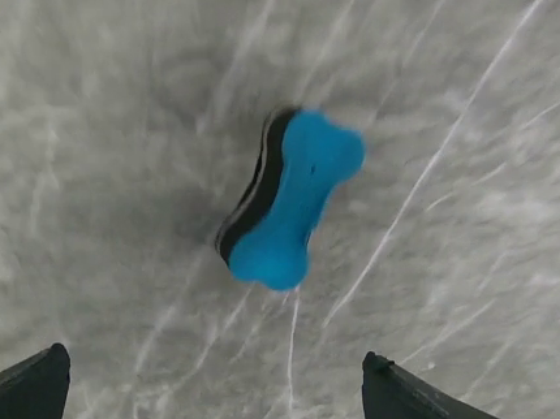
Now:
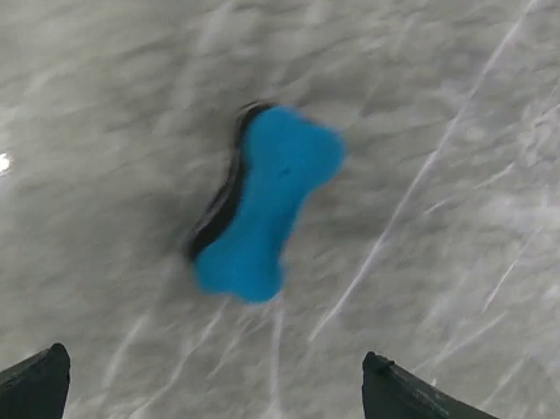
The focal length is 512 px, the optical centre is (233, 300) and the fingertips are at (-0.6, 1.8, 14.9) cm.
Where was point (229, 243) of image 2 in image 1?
[260, 236]
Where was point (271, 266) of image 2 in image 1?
[297, 256]
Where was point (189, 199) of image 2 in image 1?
[221, 195]
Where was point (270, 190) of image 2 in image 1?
[299, 186]
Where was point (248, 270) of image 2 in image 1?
[275, 260]
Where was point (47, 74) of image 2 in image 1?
[98, 77]
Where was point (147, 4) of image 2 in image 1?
[193, 14]
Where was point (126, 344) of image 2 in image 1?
[157, 332]
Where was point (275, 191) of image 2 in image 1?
[304, 186]
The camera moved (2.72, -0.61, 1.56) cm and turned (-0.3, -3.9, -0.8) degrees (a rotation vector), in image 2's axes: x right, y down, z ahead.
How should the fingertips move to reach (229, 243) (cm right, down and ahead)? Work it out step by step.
Same point in image 1: (260, 236)
Lens distortion: small
Corrected for the turn = (260, 236) rotated by (0.3, 3.9, 0.8) degrees = (296, 234)
Shift in x = 296 − 229 = 67 px
Pixels from centre = 296 − 233 = 63 px
Depth = (focal length × move right − pixels from centre × move ahead) / shift = (512 × 2.72 − 63 × 1.56) / 67 = (1392.64 − 98.28) / 67 = 1294.36 / 67 = 19.3 cm
Right of the camera = (x − centre x) × depth / focal length = (229 − 233) × 19.3 / 512 = -0.2 cm
Down from the camera = (y − centre y) × depth / focal length = (243 − 300) × 19.3 / 512 = -2.1 cm
Offset = (right, down, depth) − fingertips = (-0.2, -2.1, 19.3) − (-0.6, 1.8, 14.9) = (0.4, -3.9, 4.4) cm
Would closing now pinch that exact spot? no
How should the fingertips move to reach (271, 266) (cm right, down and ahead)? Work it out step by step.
Same point in image 1: (297, 256)
Lens distortion: small
Corrected for the turn = (297, 256) rotated by (0.3, 3.9, 0.8) degrees = (333, 254)
Shift in x = 333 − 271 = 62 px
Pixels from centre = 333 − 233 = 100 px
Depth = (focal length × move right − pixels from centre × move ahead) / shift = (512 × 2.72 − 100 × 1.56) / 62 = (1392.64 − 156) / 62 = 1236.64 / 62 = 19.9 cm
Right of the camera = (x − centre x) × depth / focal length = (271 − 233) × 19.9 / 512 = 1.5 cm
Down from the camera = (y − centre y) × depth / focal length = (266 − 300) × 19.9 / 512 = -1.3 cm
Offset = (right, down, depth) − fingertips = (1.5, -1.3, 19.9) − (-0.6, 1.8, 14.9) = (2.1, -3.1, 5.0) cm
Would closing now pinch that exact spot? no
